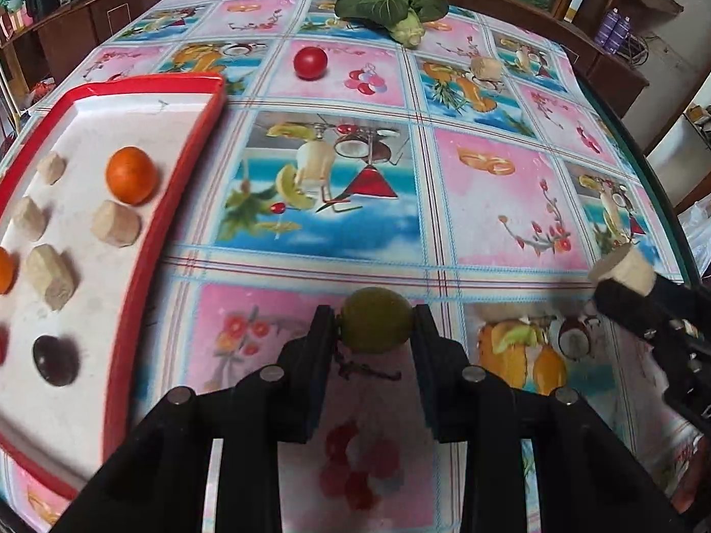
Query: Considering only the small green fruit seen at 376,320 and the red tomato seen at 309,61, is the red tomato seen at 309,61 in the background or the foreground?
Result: the background
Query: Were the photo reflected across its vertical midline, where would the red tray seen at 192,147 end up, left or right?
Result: right
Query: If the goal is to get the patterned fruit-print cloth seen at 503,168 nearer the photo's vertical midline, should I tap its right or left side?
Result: right
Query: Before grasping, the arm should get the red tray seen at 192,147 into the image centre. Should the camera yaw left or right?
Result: left
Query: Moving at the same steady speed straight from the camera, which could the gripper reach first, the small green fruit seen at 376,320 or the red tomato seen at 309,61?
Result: the small green fruit
